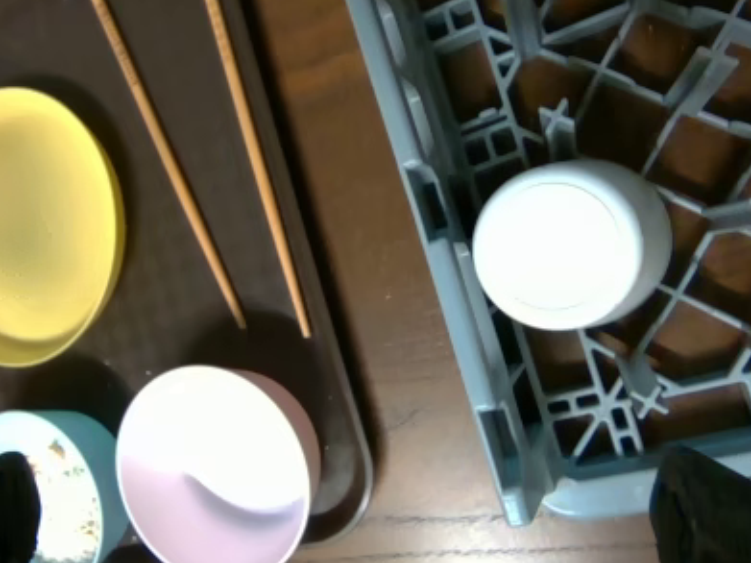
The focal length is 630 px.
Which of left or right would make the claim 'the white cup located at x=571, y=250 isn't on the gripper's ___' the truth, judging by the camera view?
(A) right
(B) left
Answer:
B
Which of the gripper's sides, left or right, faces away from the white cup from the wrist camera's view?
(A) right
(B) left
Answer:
B
